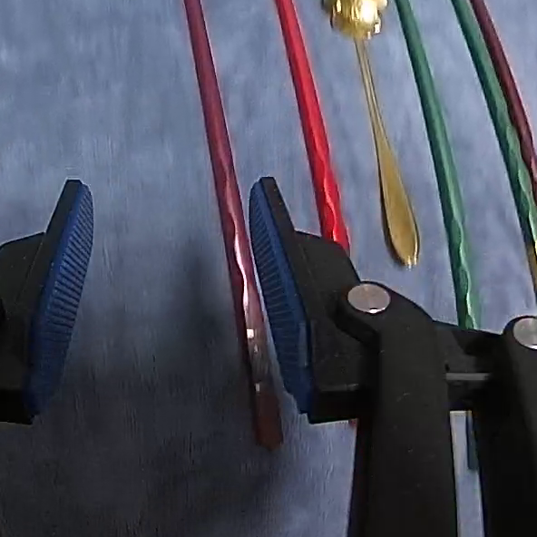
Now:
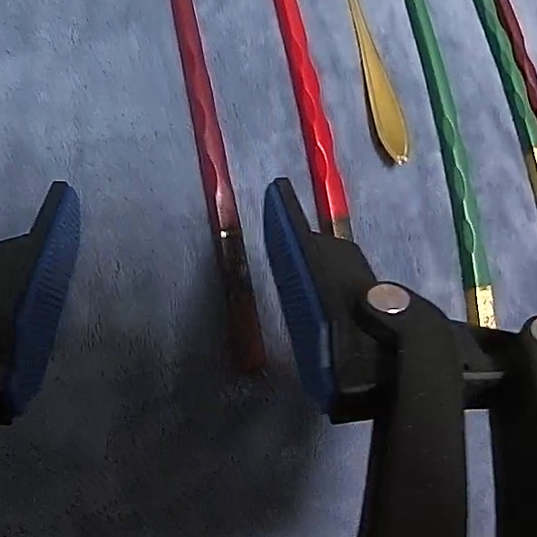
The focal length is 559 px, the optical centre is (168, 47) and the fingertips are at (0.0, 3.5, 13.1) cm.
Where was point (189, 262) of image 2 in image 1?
[216, 354]
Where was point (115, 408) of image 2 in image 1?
[149, 480]
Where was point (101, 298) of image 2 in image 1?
[139, 388]
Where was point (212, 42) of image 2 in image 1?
[242, 154]
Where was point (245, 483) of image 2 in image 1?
out of view
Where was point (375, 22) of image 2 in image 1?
[392, 127]
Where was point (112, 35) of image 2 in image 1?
[149, 147]
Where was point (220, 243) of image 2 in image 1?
[246, 339]
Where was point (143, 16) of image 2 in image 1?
[177, 128]
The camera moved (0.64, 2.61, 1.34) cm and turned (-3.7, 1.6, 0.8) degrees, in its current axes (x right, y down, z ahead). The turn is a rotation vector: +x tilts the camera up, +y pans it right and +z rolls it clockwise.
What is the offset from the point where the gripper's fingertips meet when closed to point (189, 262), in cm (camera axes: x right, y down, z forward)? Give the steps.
Same point in image 1: (216, 354)
Lens distortion: too large to triangulate
Depth ≈ 14.8 cm
Right of the camera ≈ 0.6 cm
Down from the camera ≈ 6.0 cm
From the fingertips = (right, down, depth) - fingertips = (0.6, 6.0, 14.8) - (0.0, 3.5, 13.1) = (0.6, 2.5, 1.7) cm
Between the fingers? no
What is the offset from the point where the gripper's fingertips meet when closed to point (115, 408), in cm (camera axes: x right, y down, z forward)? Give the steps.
Same point in image 1: (149, 480)
Lens distortion: too large to triangulate
Depth ≈ 12.7 cm
Right of the camera ≈ -1.4 cm
Down from the camera ≈ 9.7 cm
From the fingertips = (right, down, depth) - fingertips = (-1.4, 9.7, 12.7) - (0.0, 3.5, 13.1) = (-1.4, 6.2, -0.4) cm
Between the fingers? no
